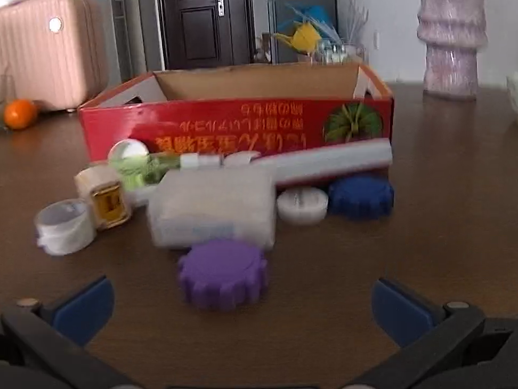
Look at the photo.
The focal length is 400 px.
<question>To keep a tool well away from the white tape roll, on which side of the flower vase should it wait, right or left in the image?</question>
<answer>Right</answer>
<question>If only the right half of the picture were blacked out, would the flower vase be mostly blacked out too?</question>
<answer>Yes</answer>
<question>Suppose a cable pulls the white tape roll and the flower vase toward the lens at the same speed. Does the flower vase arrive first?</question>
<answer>No</answer>
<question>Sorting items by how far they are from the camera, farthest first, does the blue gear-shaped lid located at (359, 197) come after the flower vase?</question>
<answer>Yes</answer>
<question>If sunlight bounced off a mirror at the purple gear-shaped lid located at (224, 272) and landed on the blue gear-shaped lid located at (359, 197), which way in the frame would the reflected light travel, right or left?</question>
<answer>Right</answer>
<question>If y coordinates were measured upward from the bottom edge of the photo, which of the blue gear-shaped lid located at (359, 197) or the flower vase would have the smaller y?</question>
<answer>The blue gear-shaped lid</answer>
